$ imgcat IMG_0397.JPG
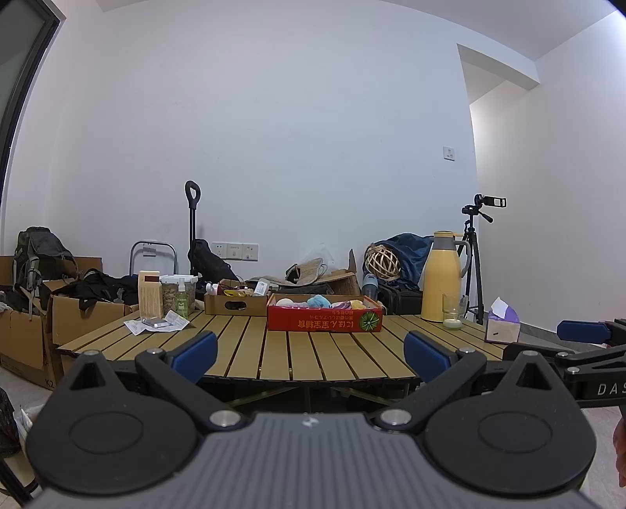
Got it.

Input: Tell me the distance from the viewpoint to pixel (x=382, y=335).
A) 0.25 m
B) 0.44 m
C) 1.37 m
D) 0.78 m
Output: D
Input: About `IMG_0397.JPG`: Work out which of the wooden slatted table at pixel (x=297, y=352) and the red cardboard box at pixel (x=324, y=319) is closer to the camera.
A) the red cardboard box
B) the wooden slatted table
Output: B
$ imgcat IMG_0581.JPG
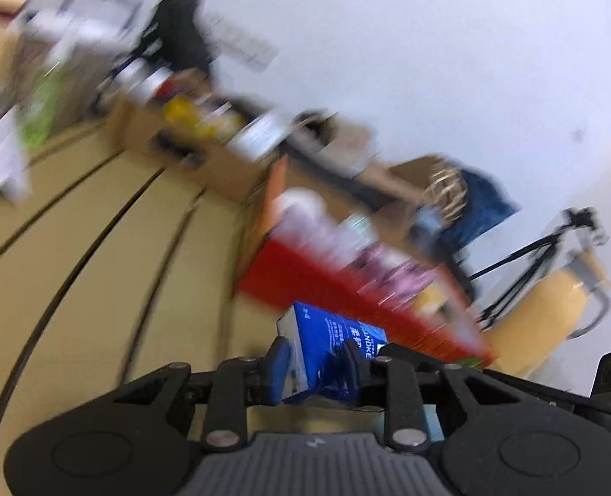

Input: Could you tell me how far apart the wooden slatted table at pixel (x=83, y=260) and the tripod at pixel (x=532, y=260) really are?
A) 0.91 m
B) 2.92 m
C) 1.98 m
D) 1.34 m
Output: D
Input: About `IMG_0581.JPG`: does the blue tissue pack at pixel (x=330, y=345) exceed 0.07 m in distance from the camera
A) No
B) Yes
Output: B
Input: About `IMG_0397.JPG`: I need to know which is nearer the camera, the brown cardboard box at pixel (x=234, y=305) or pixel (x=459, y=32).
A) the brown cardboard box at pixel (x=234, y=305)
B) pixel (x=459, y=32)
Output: A
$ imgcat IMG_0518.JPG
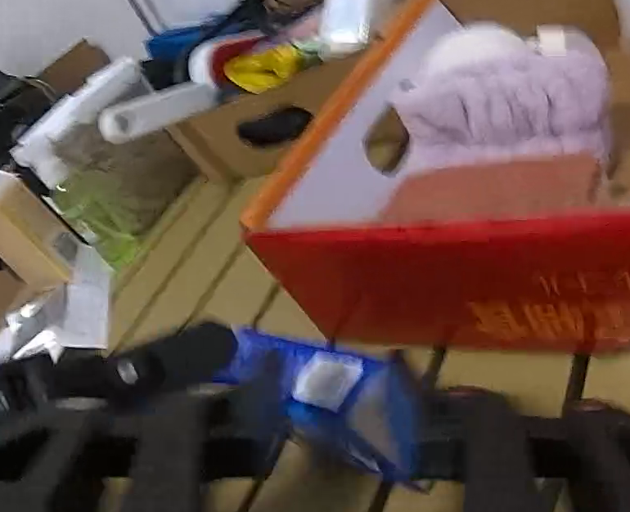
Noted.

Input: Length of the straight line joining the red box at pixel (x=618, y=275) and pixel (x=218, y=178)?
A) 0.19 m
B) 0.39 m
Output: B
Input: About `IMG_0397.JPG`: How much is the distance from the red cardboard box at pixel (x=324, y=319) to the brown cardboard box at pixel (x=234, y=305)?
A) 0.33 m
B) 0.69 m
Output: A
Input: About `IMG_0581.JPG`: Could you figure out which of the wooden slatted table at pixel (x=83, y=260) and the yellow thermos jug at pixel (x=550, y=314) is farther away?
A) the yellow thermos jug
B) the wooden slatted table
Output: A
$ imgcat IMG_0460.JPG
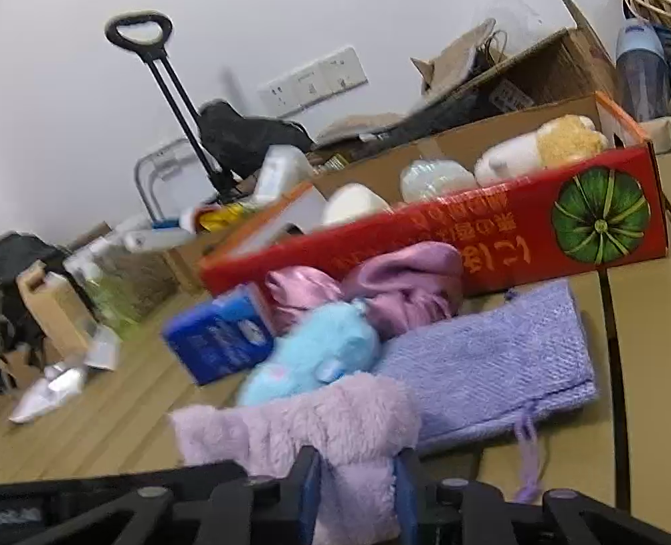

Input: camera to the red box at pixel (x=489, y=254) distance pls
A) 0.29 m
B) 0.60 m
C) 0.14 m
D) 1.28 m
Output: A
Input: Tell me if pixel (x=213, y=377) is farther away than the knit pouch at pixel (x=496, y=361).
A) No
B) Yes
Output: B
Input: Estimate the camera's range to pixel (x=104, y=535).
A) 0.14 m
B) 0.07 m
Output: B
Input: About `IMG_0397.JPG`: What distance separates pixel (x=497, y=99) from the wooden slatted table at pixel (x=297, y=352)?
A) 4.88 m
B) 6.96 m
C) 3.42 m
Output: C
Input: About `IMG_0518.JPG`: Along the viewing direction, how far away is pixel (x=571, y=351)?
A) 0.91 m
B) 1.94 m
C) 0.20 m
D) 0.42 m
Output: C
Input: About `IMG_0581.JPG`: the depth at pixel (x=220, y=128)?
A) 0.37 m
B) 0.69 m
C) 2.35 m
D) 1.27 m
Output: A
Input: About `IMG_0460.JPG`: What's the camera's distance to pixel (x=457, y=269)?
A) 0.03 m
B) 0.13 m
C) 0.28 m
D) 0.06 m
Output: C
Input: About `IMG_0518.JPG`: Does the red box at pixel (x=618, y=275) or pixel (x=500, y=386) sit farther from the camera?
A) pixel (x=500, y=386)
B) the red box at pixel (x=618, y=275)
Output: A
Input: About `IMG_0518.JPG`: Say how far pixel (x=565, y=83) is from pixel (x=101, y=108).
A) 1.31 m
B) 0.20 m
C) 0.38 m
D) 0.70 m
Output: C
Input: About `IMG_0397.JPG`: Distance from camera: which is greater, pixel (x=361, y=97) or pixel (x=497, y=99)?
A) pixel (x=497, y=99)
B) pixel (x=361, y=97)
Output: A
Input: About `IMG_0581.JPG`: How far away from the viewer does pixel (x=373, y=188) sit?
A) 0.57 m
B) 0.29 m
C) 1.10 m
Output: A
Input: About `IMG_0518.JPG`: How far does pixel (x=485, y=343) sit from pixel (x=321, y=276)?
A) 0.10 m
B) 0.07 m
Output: B
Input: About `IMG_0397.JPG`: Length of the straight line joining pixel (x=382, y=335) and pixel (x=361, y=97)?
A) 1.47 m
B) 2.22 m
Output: A
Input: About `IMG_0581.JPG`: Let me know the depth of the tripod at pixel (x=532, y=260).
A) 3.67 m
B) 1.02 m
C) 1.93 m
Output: B
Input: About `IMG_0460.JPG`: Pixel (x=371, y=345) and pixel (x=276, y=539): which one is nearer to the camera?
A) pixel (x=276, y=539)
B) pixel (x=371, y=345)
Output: A
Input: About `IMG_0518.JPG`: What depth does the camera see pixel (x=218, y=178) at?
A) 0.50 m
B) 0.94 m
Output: A
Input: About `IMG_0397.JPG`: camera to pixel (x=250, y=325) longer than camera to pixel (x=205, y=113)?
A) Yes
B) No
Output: B
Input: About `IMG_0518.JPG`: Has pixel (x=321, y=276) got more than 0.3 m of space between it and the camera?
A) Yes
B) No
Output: B
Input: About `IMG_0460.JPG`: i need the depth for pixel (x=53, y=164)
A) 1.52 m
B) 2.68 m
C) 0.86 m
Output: A
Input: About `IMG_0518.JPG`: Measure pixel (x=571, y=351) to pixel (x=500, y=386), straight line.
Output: 0.03 m
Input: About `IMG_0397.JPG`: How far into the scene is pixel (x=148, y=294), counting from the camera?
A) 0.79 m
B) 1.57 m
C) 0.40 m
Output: A
